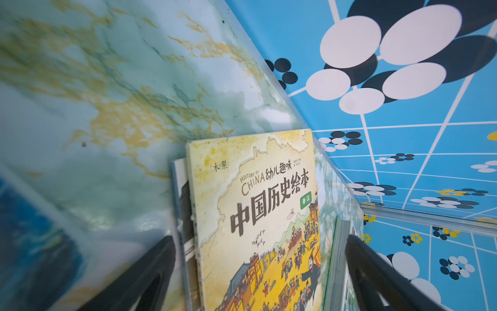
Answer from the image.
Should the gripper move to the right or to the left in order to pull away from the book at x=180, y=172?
right
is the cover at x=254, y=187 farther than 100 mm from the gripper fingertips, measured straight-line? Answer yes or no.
no
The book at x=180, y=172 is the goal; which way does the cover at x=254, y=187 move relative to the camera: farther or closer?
closer
